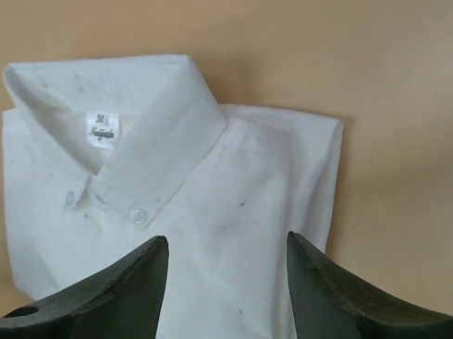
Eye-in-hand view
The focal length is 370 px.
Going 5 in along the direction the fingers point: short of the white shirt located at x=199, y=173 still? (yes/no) No.
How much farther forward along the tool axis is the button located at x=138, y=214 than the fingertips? 8 cm.
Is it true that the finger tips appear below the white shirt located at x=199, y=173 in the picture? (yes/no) Yes.
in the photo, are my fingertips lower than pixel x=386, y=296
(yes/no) No.
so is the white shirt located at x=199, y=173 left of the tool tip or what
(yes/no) Yes.
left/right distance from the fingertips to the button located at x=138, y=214 Left 7 cm.
